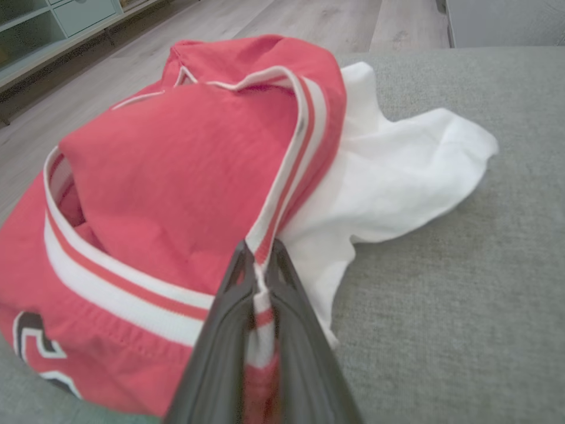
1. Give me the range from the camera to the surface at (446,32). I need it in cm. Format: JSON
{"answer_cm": 121.7}
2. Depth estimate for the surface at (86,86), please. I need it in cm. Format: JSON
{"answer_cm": 137.8}
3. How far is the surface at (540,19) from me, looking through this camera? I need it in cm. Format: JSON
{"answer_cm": 42.2}
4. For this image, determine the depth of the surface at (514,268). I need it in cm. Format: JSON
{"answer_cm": 9.9}
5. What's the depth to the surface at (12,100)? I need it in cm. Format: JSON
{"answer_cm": 142.2}
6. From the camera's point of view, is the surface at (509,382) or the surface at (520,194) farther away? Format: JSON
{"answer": "surface at (520,194)"}
